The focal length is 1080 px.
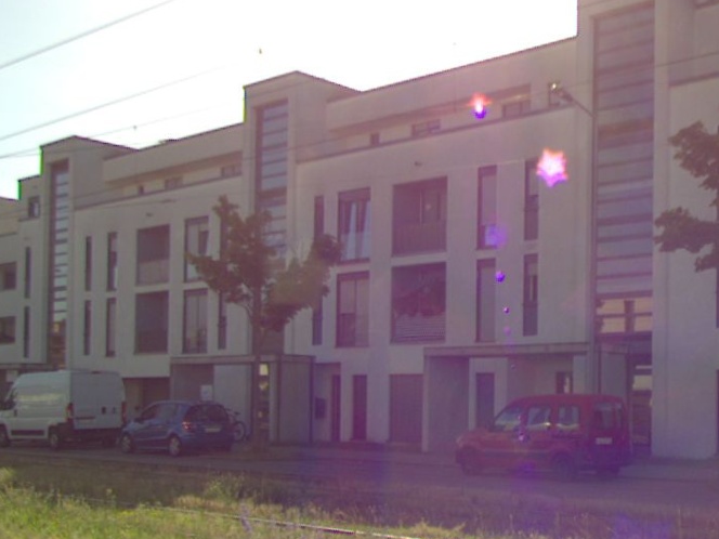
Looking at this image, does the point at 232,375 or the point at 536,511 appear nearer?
the point at 536,511

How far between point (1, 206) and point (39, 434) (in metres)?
30.6

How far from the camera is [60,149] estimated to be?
52.8 meters

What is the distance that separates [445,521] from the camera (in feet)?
44.4

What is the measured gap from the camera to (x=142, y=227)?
1868 inches

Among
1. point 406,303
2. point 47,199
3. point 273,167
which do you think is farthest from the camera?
point 47,199

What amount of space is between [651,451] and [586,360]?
332 cm

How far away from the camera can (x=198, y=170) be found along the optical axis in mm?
48435

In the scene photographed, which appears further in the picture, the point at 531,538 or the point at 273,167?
the point at 273,167

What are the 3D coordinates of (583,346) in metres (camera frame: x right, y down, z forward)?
(5.53, 1.82, 26.18)

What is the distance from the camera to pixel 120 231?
160ft

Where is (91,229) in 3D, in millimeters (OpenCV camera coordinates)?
(-11691, -1594, 50494)

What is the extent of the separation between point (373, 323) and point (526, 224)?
705 cm

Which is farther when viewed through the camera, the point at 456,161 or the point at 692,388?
the point at 456,161

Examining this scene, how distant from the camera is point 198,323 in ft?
145

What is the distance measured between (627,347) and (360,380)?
9.67 m

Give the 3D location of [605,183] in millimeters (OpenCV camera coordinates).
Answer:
(7261, -2484, 31429)

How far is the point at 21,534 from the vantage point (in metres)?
10.2

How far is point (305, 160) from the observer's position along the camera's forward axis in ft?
133

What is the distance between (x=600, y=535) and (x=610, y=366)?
50.0ft

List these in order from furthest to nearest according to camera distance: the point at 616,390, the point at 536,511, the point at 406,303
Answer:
the point at 406,303 > the point at 616,390 > the point at 536,511

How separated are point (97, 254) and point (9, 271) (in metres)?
13.6

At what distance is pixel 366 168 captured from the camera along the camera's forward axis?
37.5 metres
